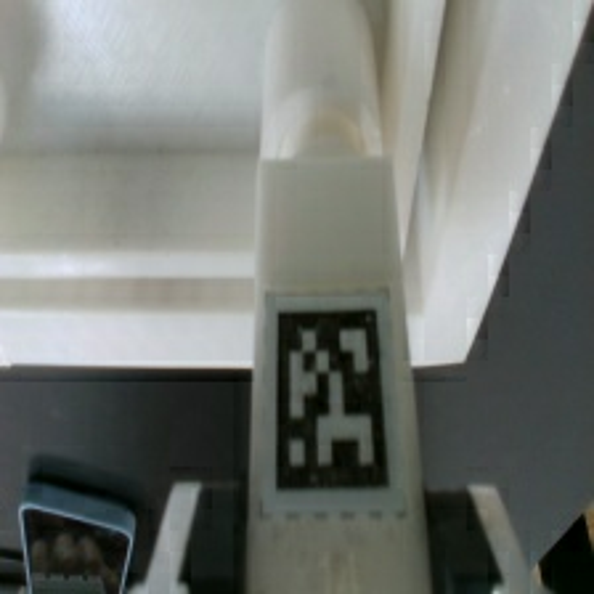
Camera-to-spot at pixel (x=232, y=25) range? 4.9 inches
From the camera's point of view, is the spot at pixel (x=462, y=51) or the spot at pixel (x=282, y=388) farther away? the spot at pixel (x=462, y=51)
Which sits in front relative to the camera, the spot at pixel (x=33, y=380) or the spot at pixel (x=30, y=25)? the spot at pixel (x=30, y=25)
Check which of the spot at pixel (x=380, y=491) and the spot at pixel (x=468, y=125) is farther from the camera. the spot at pixel (x=468, y=125)
